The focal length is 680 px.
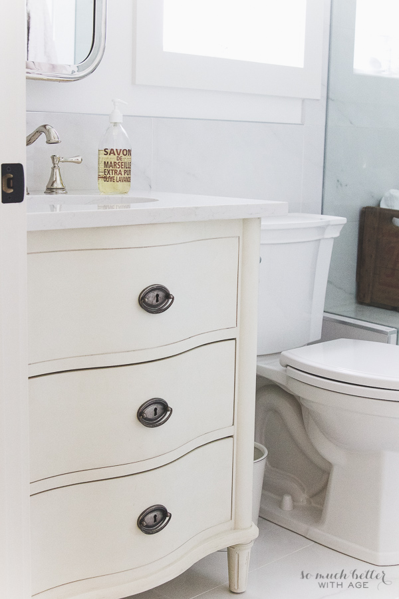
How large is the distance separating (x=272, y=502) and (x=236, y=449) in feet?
1.89

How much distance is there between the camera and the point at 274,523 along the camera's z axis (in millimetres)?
1755

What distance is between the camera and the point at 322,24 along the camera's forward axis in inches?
78.4

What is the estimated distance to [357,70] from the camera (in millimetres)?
2010

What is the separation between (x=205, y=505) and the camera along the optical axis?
1.28m

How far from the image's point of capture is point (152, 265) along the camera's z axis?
3.60 ft

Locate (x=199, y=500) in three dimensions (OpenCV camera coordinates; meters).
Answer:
(0.00, 0.37, 1.26)

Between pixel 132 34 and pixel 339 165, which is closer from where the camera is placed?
pixel 132 34

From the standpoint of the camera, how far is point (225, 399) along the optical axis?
50.3 inches

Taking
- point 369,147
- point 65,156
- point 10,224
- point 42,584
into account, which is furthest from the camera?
point 369,147

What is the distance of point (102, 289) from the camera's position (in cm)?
105

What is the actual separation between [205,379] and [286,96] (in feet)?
3.36

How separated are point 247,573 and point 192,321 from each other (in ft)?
1.90

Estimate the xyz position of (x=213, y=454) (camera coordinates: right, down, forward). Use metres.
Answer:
(0.03, 0.29, 1.28)

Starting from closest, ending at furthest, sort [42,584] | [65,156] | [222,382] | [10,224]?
[10,224] → [42,584] → [222,382] → [65,156]

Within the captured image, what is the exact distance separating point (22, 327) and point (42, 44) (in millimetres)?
782

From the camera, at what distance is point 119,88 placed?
159cm

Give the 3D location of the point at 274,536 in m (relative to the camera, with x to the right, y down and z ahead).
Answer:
(0.19, 0.59, 1.68)

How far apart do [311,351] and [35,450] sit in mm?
814

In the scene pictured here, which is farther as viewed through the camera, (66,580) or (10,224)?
(66,580)

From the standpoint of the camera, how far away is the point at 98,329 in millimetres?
1062

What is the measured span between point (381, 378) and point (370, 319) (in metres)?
0.59

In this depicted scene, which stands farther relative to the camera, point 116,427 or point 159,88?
point 159,88
